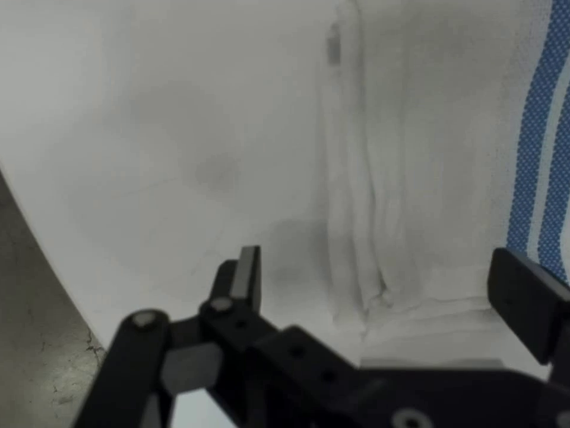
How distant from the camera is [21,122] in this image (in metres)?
0.175

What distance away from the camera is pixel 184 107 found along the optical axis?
174 mm

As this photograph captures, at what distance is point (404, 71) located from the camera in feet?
0.536

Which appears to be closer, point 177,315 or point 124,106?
point 124,106

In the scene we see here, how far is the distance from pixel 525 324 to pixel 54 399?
1.298 meters

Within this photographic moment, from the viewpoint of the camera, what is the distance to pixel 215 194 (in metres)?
0.185

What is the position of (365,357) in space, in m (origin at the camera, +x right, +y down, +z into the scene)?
(0.039, 0.070, 0.212)

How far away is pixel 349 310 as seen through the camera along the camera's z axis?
20.1cm

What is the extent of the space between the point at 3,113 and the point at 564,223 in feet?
0.777

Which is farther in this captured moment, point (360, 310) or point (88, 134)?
point (360, 310)

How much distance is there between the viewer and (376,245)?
18.6 cm

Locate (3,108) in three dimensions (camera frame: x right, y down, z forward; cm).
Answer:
(-11.0, -4.1, 17.3)

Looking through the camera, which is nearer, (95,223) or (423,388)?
(423,388)

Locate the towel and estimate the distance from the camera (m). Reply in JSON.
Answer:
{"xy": [451, 148], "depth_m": 0.173}

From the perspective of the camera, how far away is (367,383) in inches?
3.24

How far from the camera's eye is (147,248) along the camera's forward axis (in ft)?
0.629

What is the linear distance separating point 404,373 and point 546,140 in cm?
12.9

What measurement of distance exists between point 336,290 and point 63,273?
0.121 metres
